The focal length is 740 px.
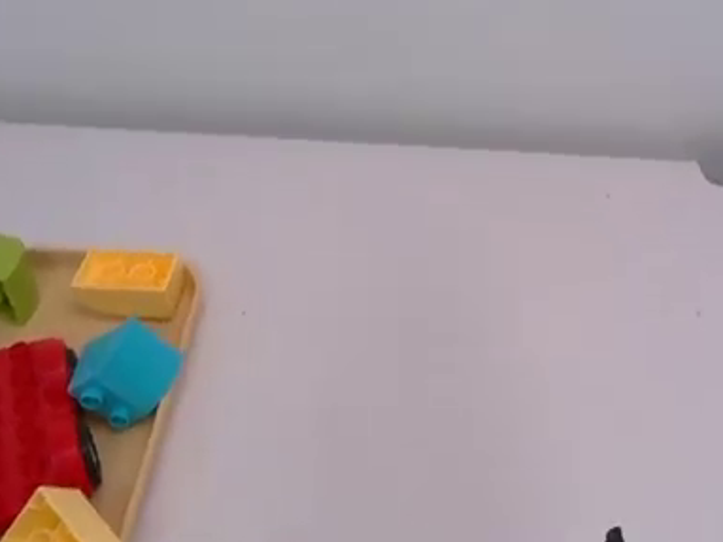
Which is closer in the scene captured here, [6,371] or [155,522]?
[155,522]

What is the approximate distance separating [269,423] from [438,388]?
86 mm

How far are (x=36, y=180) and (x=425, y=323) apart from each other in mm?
280

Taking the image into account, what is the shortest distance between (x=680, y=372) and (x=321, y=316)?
7.76 inches

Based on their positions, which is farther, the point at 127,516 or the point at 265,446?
the point at 265,446

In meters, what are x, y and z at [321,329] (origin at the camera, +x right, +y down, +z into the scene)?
(-0.020, 0.032, 0.403)

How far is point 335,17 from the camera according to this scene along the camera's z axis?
52.2 cm

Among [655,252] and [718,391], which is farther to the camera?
[655,252]

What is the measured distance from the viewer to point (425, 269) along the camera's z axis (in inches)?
17.37

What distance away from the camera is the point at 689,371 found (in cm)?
37.7

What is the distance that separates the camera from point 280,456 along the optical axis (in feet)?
1.118

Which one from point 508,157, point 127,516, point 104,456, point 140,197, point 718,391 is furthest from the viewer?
point 508,157

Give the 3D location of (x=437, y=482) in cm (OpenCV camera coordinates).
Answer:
(3.4, 9.6, 32.8)

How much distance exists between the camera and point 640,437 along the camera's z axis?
344 millimetres

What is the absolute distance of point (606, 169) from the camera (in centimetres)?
52.8

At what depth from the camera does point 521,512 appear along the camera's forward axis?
31.4 centimetres

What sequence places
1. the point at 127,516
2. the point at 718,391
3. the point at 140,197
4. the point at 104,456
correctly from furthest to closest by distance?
the point at 140,197, the point at 718,391, the point at 104,456, the point at 127,516

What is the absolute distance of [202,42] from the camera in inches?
21.31

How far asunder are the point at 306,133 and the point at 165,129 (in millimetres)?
107

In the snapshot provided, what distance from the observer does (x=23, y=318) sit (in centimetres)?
40.3

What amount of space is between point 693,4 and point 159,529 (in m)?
0.462

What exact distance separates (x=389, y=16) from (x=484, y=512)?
347 mm

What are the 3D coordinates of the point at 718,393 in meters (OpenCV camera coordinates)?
(0.187, 0.064, 0.364)
